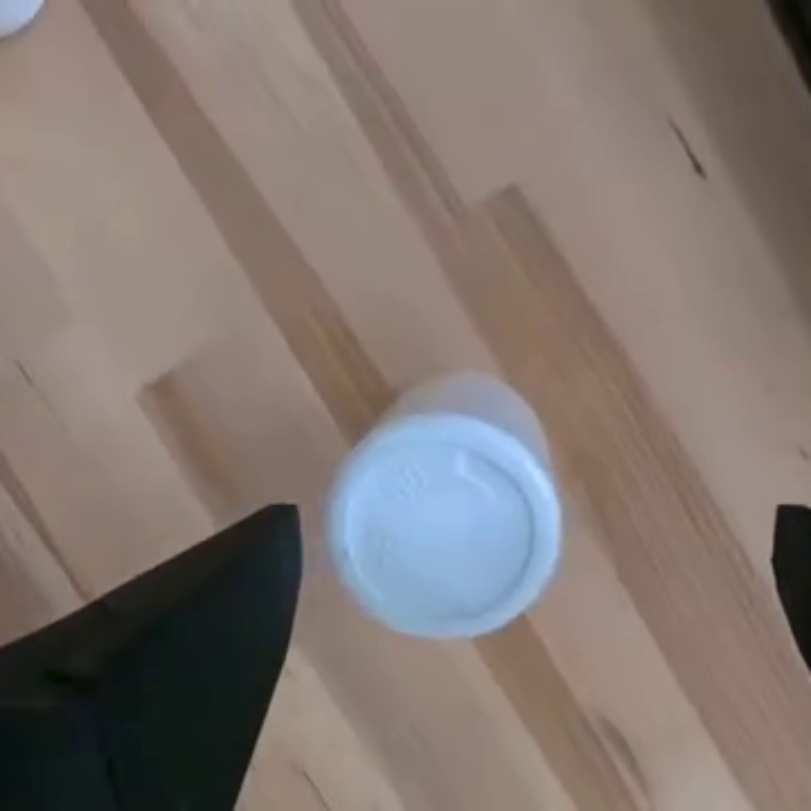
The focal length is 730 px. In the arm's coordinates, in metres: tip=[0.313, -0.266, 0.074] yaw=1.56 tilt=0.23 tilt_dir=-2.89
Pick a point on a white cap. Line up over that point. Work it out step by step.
White cap: at (444, 510)
Going straight down, the gripper lands at: (547, 515)
Error right in the image ≈ -0.017 m
Error up in the image ≈ 0.001 m
Image right, in the arm's axes = (cos(yaw), sin(yaw)) = (cos(1.56), sin(1.56)) = (0.011, 1.000)
Image up, in the arm's axes = (-sin(yaw), cos(yaw)) = (-1.000, 0.011)
Move = error right × image right + error up × image up = -0.017 × (0.011, 1.000) + 0.001 × (-1.000, 0.011) = (-0.001, -0.017) m
Target = tip + move = (0.313, -0.266) + (-0.001, -0.017) = (0.312, -0.283) m
Distance to move = √((-0.001)² + (-0.017)²) = 0.017 m
Already lined up (within 0.02 m)? 0.017 < 0.02, so yes
